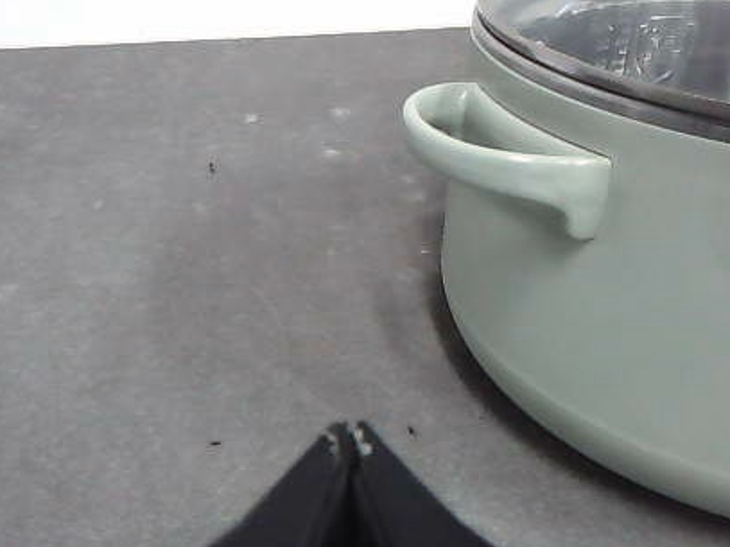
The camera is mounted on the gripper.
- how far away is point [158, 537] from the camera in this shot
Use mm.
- 265 mm
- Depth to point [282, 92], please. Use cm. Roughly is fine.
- 63 cm
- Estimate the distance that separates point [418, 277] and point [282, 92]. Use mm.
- 287 mm
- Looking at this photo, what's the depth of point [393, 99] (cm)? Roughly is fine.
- 61 cm
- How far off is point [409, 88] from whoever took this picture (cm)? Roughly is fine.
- 63 cm
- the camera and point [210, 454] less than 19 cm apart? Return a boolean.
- false
